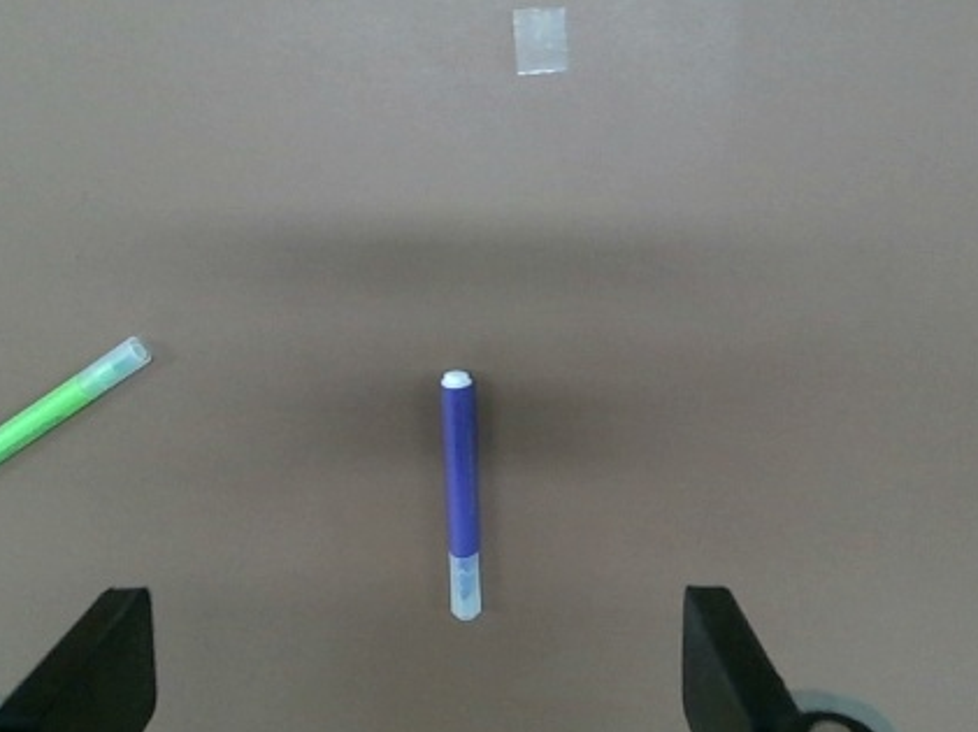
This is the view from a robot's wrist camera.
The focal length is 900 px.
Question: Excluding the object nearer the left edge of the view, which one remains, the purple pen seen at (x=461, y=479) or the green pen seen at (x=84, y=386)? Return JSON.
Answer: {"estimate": "the purple pen"}

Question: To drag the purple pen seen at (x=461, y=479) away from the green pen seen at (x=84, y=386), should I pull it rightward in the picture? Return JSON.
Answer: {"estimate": "yes"}

